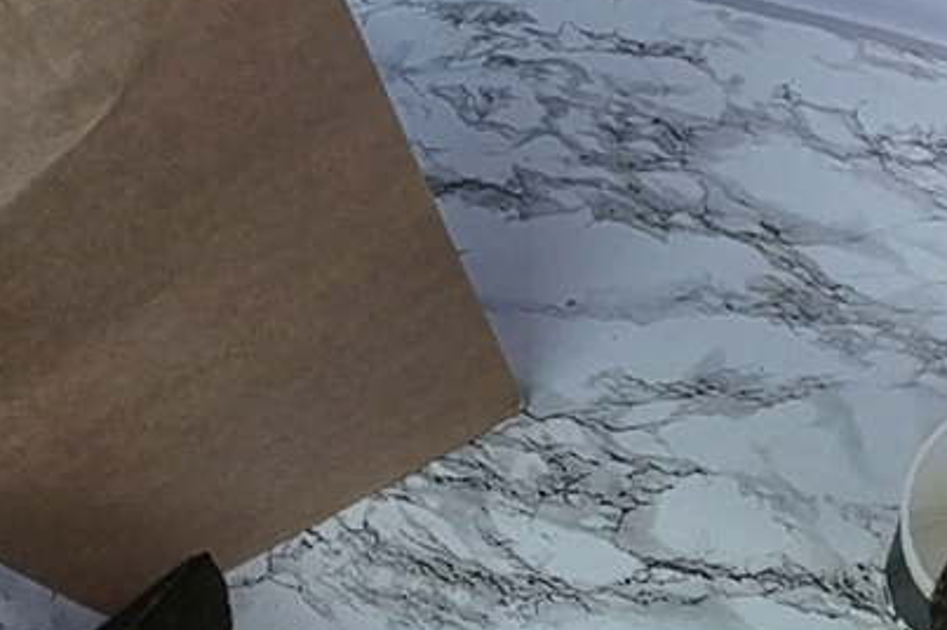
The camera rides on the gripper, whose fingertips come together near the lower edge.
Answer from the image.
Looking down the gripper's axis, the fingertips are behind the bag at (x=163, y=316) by 15 centimetres.
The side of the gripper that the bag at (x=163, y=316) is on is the left.
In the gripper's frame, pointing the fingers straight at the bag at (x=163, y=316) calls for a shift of 15 centimetres to the left and 6 centimetres down.
